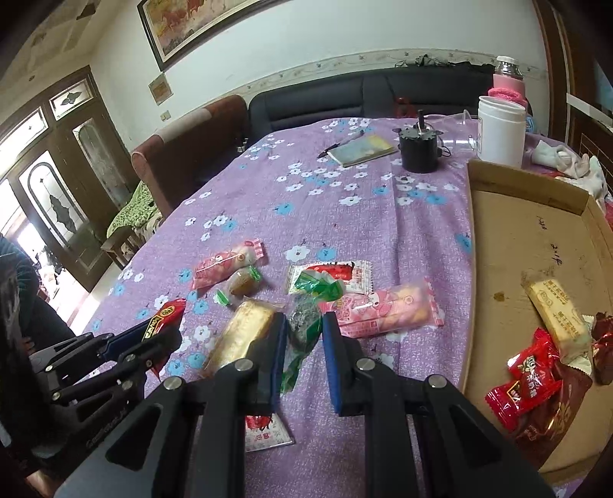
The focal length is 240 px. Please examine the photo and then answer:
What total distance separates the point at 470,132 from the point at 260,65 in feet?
5.48

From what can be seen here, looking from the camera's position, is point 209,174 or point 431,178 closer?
point 431,178

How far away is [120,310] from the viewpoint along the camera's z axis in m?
0.26

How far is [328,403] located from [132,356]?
0.13 metres

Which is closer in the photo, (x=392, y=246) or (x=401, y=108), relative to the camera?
(x=392, y=246)

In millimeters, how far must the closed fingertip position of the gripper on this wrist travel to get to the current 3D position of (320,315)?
13

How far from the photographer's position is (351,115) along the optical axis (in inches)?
46.68

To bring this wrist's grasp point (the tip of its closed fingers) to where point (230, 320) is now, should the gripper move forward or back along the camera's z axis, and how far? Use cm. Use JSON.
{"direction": "forward", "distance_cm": 7.0}

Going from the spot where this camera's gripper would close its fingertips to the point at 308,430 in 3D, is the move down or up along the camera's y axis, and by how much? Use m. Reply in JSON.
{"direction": "down", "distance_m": 0.080}

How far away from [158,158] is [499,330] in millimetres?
1455

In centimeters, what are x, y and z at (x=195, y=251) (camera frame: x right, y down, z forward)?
(-15.6, -0.8, 31.2)

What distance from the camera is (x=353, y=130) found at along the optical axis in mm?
479

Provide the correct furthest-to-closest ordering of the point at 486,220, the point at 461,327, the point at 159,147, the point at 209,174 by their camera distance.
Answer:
the point at 209,174
the point at 159,147
the point at 486,220
the point at 461,327

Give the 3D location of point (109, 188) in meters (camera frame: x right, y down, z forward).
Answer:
(-2.562, -0.909, 2.210)

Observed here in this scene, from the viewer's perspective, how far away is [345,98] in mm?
1135

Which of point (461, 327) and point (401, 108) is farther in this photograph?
point (401, 108)

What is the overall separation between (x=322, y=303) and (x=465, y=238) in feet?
0.55

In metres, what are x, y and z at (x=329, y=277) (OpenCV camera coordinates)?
(0.014, 0.011, 0.134)

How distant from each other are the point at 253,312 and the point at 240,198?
0.791 ft

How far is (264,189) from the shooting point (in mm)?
379

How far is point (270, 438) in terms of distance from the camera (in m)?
0.12

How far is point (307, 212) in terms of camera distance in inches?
11.46

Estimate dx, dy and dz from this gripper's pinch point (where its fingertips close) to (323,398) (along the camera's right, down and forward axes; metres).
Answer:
(0.012, 0.061, 0.013)

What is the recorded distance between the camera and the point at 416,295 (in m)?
0.16

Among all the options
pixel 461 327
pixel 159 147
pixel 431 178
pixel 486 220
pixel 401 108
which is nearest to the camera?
pixel 461 327

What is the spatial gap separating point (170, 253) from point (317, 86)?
4.542 ft

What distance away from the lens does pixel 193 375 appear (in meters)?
0.18
